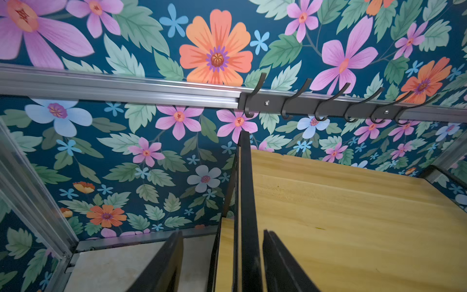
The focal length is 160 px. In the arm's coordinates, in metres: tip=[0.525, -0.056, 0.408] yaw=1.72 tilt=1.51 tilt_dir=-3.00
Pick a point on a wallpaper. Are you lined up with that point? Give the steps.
Wallpaper: at (132, 165)
Going straight down, the gripper lands at: (216, 278)
Gap right in the picture ≈ -0.181 m
Gap up in the picture ≈ 0.227 m
Picture right, in the arm's axes = (cos(yaw), sin(yaw)) = (cos(1.72), sin(1.72)) = (-0.149, 0.989)
Picture up, in the arm's axes = (-sin(yaw), cos(yaw)) = (-0.989, -0.149)
Move = gap right × picture right + gap up × picture up = -0.181 × (-0.149, 0.989) + 0.227 × (-0.989, -0.149) = (-0.198, -0.213) m
Goal = tip + move = (0.525, -0.056) + (-0.198, -0.213) = (0.327, -0.269) m
Distance to move = √((-0.198)² + (-0.213)²) = 0.291 m
Lined up (within 0.02 m)? 0.291 ≥ 0.02, so no
